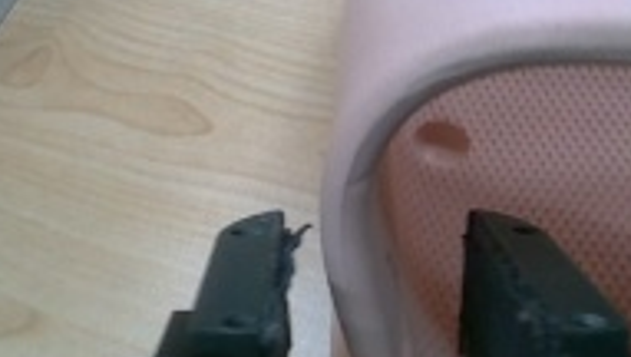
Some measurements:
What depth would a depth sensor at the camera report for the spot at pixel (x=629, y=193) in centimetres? 13.2
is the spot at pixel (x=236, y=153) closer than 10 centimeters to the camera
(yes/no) no
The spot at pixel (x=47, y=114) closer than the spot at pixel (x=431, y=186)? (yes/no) no
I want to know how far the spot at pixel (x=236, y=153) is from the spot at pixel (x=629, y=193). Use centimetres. 8.5
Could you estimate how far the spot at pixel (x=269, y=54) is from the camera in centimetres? 18.3
